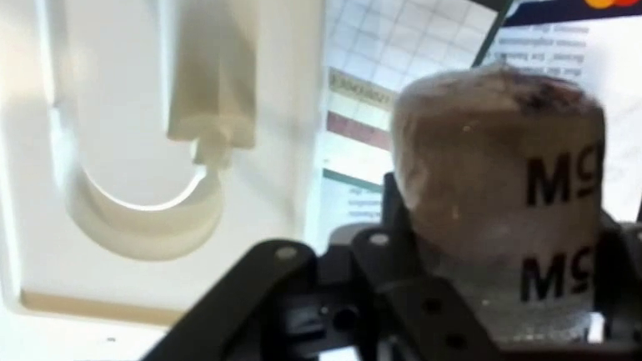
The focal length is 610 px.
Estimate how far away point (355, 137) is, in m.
0.184
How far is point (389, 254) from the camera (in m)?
0.122
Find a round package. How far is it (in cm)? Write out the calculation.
Pixel: (499, 211)
Endpoints: (403, 202), (601, 202)
Span in the image = 601 - 403 = 198 px
Actual span ≈ 4.4 cm
Depth = focal length · actual span / span in the image = 610 · 4.4 / 198 = 13.6 cm
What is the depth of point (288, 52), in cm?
17.1
